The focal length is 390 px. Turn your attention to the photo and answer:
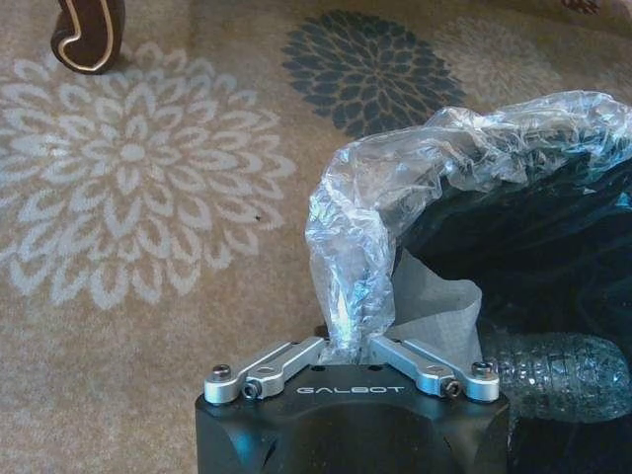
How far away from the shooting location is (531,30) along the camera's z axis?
39.79 inches

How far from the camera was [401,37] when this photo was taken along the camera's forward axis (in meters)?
0.841

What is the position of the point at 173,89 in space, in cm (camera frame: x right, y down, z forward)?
(-22.8, -24.2, 61.2)

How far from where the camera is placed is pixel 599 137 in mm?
182

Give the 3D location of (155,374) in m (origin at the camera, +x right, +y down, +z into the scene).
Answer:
(-0.179, 0.147, 0.428)

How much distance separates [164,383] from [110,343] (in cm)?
7.6

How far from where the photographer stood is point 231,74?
660mm

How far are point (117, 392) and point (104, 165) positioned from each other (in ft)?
0.974

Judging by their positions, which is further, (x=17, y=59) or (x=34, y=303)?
(x=17, y=59)

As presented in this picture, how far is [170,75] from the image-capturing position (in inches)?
24.52

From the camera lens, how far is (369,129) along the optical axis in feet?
2.257

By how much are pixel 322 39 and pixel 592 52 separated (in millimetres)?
794

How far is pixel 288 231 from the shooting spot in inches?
21.78

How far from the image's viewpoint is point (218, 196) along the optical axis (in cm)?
54.9

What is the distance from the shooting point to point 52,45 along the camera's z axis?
543mm

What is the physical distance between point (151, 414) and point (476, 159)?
1.333 feet

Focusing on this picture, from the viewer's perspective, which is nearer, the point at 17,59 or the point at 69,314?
the point at 69,314

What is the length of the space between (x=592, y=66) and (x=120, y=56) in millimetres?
1115

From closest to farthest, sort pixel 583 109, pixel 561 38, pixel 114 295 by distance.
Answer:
pixel 583 109, pixel 114 295, pixel 561 38

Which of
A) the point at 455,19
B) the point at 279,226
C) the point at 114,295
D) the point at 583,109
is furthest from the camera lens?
the point at 455,19

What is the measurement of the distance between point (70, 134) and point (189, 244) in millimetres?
231

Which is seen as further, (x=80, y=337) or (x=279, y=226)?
(x=279, y=226)

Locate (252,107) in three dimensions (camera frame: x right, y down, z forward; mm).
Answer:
(-108, -223, 639)
